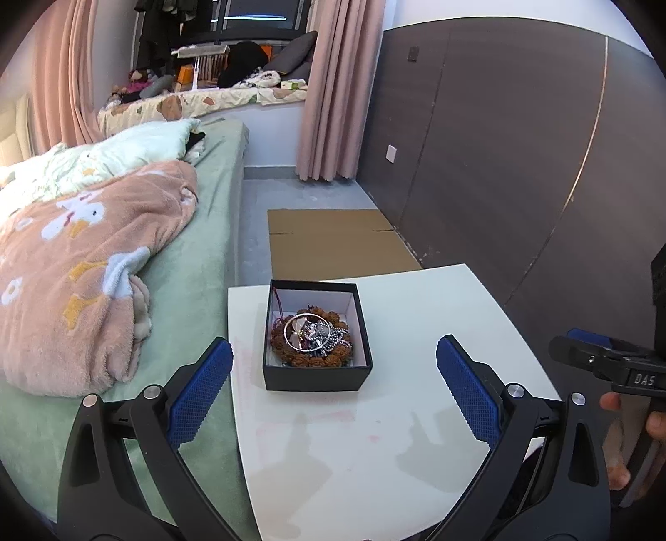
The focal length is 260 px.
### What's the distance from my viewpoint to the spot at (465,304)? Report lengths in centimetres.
Relative to the camera, the spot at (465,304) sits at a depth of 39.7 centimetres.

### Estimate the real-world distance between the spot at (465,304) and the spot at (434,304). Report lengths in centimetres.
The 3D distance between the spot at (465,304) and the spot at (434,304) comes to 6.5 centimetres.

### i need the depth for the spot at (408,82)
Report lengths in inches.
From where the picture was taken, the spot at (408,82) is about 42.4 inches away.

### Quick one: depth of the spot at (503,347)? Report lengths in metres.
The spot at (503,347) lies at roughly 0.330 metres from the camera.

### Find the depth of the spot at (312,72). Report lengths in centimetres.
The spot at (312,72) lies at roughly 121.2 centimetres from the camera.

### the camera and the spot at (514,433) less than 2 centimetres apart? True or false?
False.

